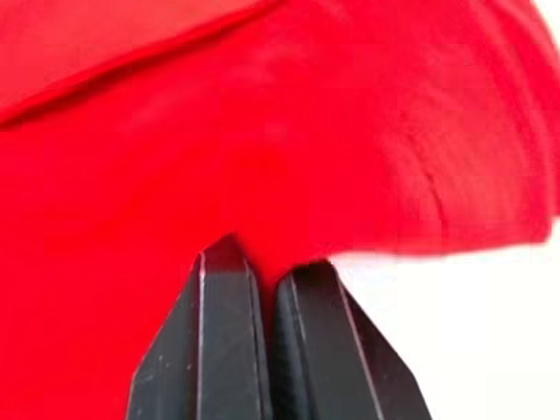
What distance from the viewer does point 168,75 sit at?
14.7cm

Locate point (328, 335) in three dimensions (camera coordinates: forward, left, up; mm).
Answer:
(66, -6, -15)

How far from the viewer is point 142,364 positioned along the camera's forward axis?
0.204ft

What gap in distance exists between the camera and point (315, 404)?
60 mm

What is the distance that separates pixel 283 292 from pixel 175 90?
0.291 feet

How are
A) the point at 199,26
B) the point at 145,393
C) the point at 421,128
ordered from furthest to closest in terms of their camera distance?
the point at 199,26
the point at 421,128
the point at 145,393

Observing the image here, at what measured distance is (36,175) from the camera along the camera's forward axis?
13.7cm

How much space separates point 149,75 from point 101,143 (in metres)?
0.025

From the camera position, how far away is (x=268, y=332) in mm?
73

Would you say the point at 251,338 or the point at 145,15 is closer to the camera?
the point at 251,338

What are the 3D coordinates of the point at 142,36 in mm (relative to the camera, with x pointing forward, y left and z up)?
(151, 39, 50)

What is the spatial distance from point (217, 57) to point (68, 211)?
2.28 inches

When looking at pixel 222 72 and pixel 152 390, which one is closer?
pixel 152 390

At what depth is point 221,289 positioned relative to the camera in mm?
70

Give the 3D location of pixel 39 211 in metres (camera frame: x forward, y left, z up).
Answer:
(0.134, 0.062, 0.000)

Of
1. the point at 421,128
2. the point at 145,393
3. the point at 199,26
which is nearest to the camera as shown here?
the point at 145,393

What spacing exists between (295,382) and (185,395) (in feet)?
0.043

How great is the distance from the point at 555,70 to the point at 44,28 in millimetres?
137

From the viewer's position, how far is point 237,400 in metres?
0.058

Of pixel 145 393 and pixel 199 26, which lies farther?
pixel 199 26

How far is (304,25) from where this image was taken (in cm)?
14.2

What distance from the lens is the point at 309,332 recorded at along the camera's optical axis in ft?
0.217

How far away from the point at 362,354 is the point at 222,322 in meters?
0.017
